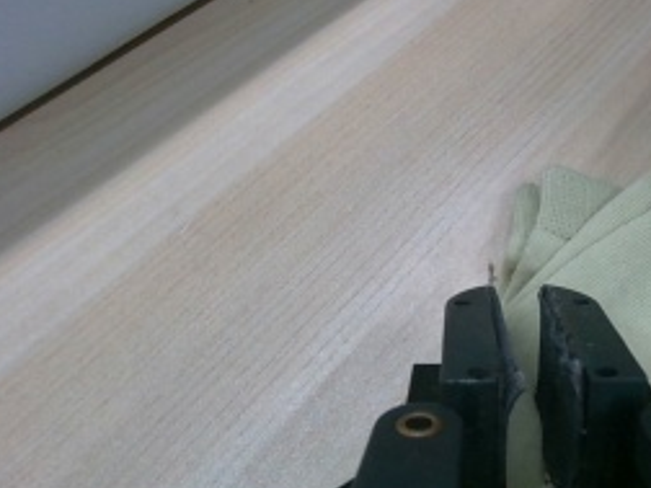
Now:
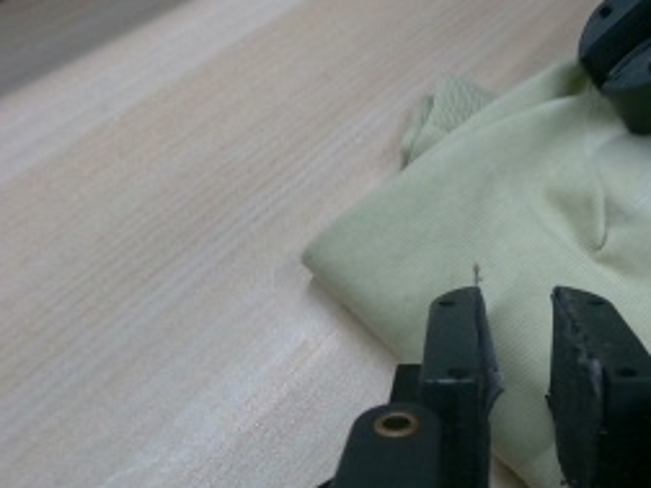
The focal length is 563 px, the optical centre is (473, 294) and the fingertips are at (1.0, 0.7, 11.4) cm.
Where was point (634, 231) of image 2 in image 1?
out of view
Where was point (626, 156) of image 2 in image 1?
out of view
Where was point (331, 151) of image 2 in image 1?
[423, 250]
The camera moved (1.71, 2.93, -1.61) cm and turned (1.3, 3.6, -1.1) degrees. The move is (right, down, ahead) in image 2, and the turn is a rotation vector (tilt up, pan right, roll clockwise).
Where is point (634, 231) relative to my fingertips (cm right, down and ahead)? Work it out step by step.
In image 1: out of view, so can't triangulate
Estimated depth ≈ 12.0 cm
Right of the camera = (x − centre x) × depth / focal length = (634 − 473) × 12.0 / 563 = 3.4 cm
Down from the camera = (y − centre y) × depth / focal length = (231 − 294) × 12.0 / 563 = -1.3 cm
Offset = (right, down, depth) − fingertips = (3.4, -1.3, 12.0) − (1.0, 0.7, 11.4) = (2.4, -2.0, 0.6) cm
Would closing now pinch that exact spot? no
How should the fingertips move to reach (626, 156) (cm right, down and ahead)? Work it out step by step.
In image 1: out of view, so can't triangulate
Estimated depth ≈ 13.4 cm
Right of the camera = (x − centre x) × depth / focal length = (626 − 473) × 13.4 / 563 = 3.6 cm
Down from the camera = (y − centre y) × depth / focal length = (156 − 294) × 13.4 / 563 = -3.3 cm
Offset = (right, down, depth) − fingertips = (3.6, -3.3, 13.4) − (1.0, 0.7, 11.4) = (2.6, -4.0, 2.0) cm
Would closing now pinch that exact spot? no
